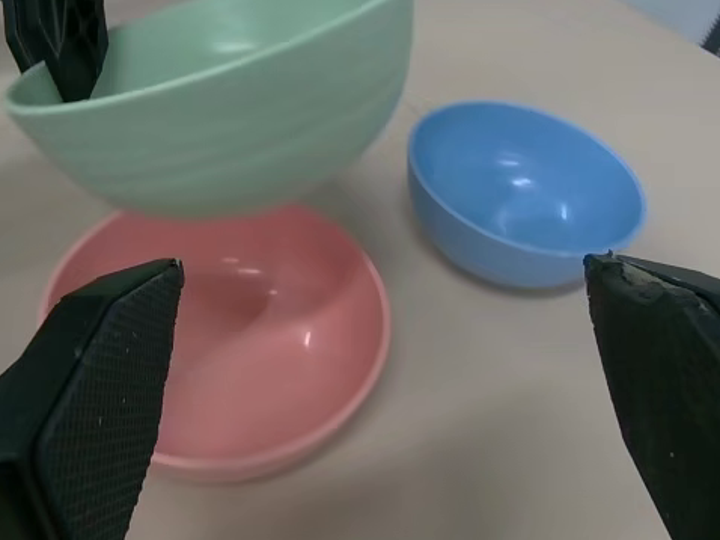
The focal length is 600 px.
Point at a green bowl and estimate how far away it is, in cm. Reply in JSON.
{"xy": [241, 94], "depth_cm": 14.7}
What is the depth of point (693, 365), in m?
0.07
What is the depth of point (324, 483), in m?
0.24
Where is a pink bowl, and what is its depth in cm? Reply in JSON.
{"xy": [282, 340], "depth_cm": 27.3}
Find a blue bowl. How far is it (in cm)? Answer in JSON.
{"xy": [520, 195], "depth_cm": 37.0}
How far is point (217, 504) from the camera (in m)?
0.23
